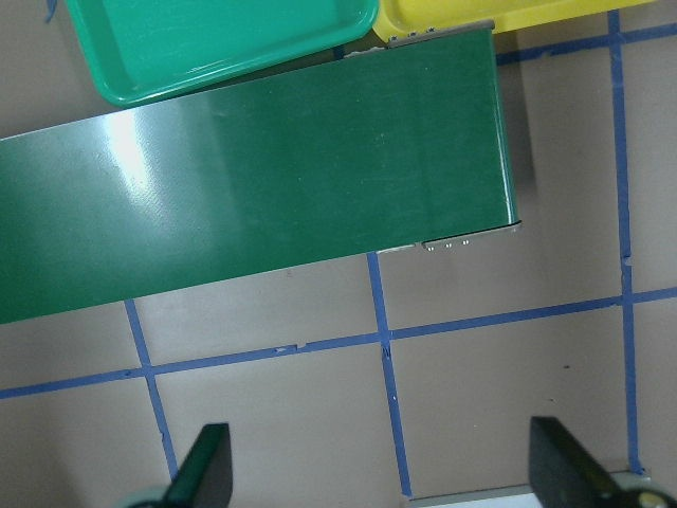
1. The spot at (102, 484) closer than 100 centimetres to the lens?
yes
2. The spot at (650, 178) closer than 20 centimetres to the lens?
no
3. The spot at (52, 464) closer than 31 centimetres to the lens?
no
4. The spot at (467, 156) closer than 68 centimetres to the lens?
yes
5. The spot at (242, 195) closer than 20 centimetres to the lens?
no
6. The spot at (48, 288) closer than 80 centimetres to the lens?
yes
